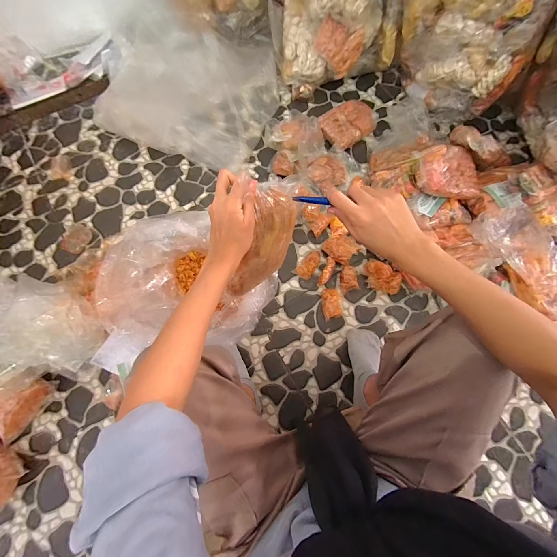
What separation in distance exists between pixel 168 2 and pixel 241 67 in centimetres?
29.3

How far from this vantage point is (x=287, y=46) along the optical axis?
88.7cm

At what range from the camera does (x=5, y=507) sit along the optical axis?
0.602 m

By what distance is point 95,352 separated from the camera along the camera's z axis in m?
0.646

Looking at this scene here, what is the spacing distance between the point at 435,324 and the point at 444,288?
0.082 m

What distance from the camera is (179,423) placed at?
247 millimetres

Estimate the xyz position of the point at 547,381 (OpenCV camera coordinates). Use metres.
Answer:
(0.266, 0.102, 0.270)

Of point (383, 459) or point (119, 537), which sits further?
point (383, 459)

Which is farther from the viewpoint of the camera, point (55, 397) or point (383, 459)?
point (55, 397)

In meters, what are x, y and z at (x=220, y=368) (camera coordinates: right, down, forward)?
(-0.088, 0.136, 0.412)

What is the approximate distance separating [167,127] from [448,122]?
89.3 centimetres

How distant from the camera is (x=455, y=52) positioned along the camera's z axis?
2.415 feet

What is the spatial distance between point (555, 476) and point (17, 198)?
128.1cm

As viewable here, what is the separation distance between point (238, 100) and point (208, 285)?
823mm

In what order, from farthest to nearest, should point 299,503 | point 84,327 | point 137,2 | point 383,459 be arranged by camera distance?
1. point 137,2
2. point 84,327
3. point 383,459
4. point 299,503

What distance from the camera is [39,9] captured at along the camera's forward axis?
0.875m

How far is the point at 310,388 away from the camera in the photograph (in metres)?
0.694

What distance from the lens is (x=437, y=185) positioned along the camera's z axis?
0.697m

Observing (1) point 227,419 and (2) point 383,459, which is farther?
(2) point 383,459

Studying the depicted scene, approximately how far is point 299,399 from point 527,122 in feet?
3.526

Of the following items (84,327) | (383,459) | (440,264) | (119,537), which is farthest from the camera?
(84,327)

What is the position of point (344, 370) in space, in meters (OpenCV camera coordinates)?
(0.171, 0.238, 0.705)

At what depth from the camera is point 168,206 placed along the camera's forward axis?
0.850m
